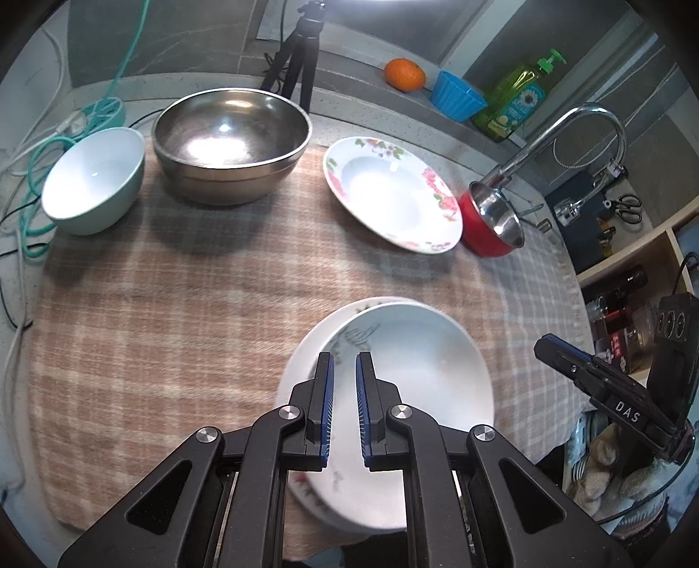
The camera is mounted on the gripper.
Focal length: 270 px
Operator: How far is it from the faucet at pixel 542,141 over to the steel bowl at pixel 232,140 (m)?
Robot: My estimate is 0.429 meters.
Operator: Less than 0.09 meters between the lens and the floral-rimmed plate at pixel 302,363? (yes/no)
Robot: No
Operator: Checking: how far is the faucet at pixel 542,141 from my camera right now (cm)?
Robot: Close to 28.0 centimeters.
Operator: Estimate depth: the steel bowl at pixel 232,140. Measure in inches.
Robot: Approximately 9.2 inches.
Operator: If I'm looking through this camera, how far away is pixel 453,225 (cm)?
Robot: Close to 30.0 centimeters.
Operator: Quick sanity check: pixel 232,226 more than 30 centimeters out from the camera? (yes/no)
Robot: No
